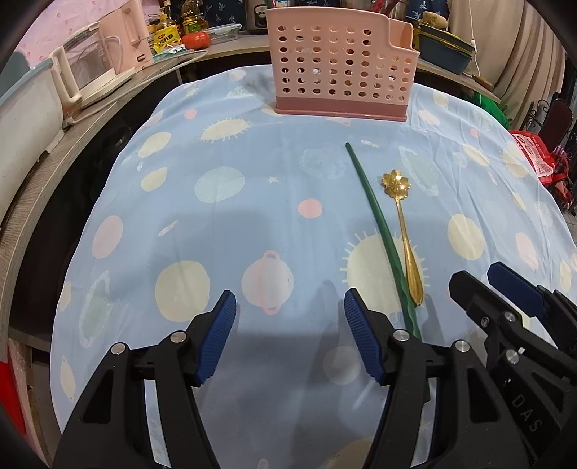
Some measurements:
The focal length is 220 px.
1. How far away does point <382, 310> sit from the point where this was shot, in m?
About 0.13m.
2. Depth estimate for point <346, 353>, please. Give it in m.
About 0.12m.
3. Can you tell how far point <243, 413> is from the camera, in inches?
About 4in.
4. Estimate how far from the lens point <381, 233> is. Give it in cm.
About 16cm.
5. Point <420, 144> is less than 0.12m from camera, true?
No.
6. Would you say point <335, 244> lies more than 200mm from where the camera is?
No.
